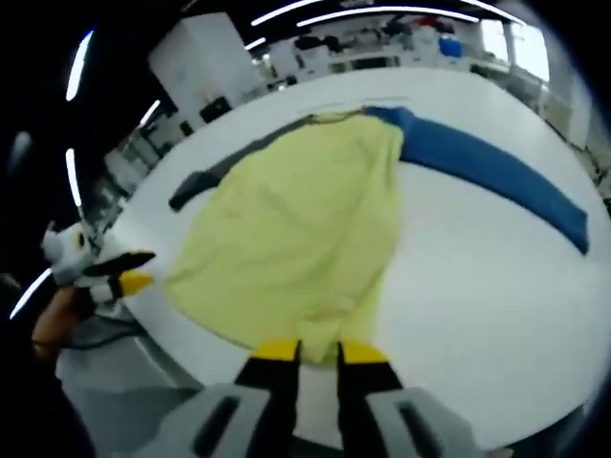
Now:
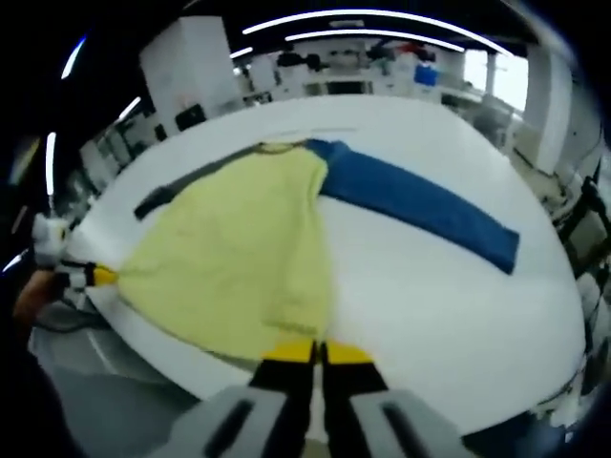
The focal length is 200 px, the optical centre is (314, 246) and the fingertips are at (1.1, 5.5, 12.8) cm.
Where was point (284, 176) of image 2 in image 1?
[351, 144]
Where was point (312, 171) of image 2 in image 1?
[385, 137]
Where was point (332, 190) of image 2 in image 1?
[411, 155]
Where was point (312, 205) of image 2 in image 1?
[390, 172]
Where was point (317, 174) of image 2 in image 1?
[393, 139]
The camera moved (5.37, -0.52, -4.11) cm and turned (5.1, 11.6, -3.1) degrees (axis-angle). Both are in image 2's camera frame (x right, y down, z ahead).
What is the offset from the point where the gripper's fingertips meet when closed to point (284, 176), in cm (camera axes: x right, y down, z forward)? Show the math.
Match in image 1: (351, 144)
Lens distortion: too large to triangulate
Depth ≈ 31.8 cm
Right of the camera ≈ -4.9 cm
Down from the camera ≈ -11.9 cm
From the fingertips = (right, down, depth) - fingertips = (-4.9, -11.9, 31.8) - (1.1, 5.5, 12.8) = (-6.0, -17.4, 19.0) cm
Between the fingers? no
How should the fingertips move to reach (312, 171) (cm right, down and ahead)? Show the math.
Match in image 1: (385, 137)
Lens distortion: too large to triangulate
Depth ≈ 29.8 cm
Right of the camera ≈ -0.3 cm
Down from the camera ≈ -11.8 cm
From the fingertips = (right, down, depth) - fingertips = (-0.3, -11.8, 29.8) - (1.1, 5.5, 12.8) = (-1.4, -17.3, 17.0) cm
Between the fingers? no
